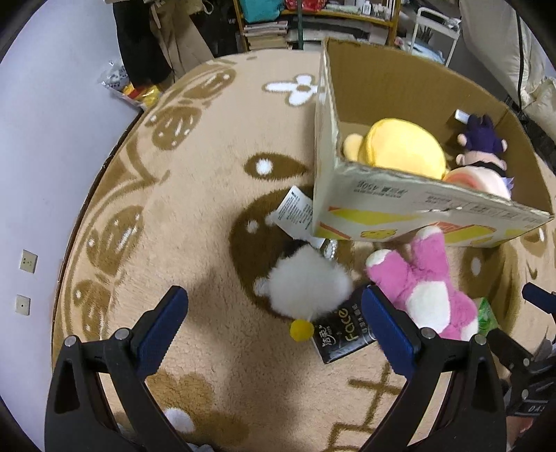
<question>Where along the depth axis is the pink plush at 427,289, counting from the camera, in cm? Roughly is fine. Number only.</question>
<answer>11</answer>
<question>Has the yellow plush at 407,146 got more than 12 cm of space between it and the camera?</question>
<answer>Yes</answer>
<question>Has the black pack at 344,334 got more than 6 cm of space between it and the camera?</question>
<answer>Yes</answer>
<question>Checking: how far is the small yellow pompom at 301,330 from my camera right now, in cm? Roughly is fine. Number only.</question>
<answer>13</answer>
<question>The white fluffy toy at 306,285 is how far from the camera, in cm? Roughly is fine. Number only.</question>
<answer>14</answer>
